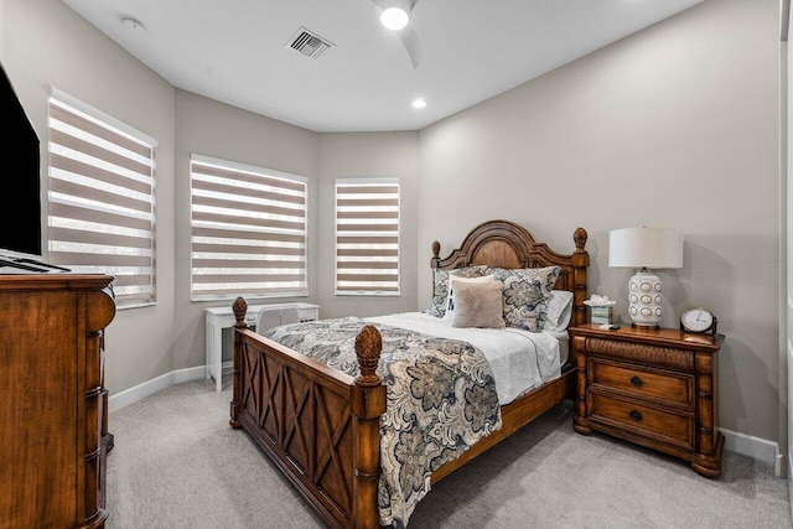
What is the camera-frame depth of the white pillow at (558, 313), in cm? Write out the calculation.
Edges: (561, 290), (556, 331)
True size parallel to the image plane ≈ 35.0 cm
Apparent size = √((561 − 556)² + (331 − 290)²) = 41 px
Focal length ≈ 350 px
Distance = focal length × true size ÷ apparent size = 350 × 35.0 ÷ 41 = 298.8 cm
